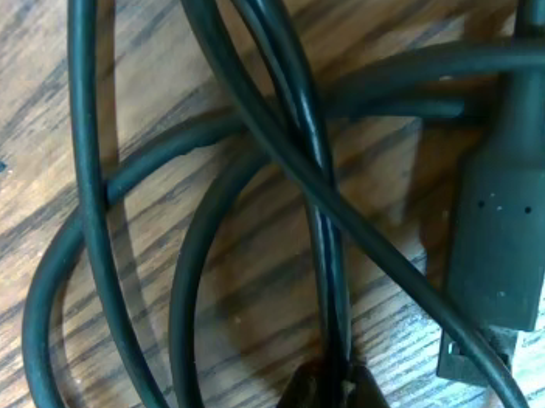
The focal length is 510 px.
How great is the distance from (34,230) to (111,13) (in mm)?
39

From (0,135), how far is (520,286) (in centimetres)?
8.2

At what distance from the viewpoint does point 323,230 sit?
7.8 cm

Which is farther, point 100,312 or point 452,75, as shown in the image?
point 100,312

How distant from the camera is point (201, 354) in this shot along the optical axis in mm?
97

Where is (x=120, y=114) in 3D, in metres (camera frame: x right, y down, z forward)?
(-0.023, -0.014, 0.080)

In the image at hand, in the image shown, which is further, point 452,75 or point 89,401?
point 89,401

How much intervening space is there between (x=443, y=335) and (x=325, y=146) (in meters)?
0.037

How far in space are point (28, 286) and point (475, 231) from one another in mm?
78

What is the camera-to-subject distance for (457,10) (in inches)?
2.58

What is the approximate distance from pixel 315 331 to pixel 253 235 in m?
0.021

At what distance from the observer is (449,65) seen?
0.210ft

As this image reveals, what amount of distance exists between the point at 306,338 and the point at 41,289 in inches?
1.86

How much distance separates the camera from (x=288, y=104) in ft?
0.227

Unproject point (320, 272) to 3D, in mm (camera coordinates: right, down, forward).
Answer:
(8, 11, 82)

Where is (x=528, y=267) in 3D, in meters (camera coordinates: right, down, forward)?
(0.036, 0.009, 0.067)

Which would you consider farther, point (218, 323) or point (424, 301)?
point (218, 323)

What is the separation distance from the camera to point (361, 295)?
8.6 centimetres

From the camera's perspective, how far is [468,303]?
7.2 centimetres

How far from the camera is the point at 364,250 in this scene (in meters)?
0.074

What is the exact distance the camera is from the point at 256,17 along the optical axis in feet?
0.217
